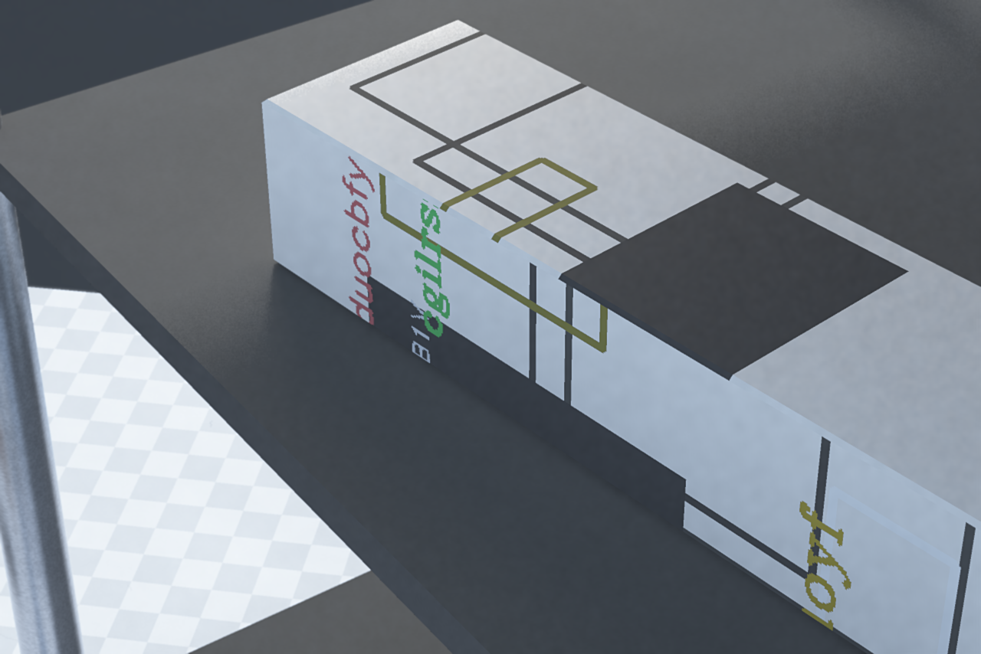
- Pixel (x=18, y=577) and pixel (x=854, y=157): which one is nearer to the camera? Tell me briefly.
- That would be pixel (x=854, y=157).
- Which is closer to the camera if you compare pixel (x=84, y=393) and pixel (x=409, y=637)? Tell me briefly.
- Pixel (x=409, y=637) is closest.
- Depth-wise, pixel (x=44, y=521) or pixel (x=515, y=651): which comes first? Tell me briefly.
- The nearer one is pixel (x=515, y=651).
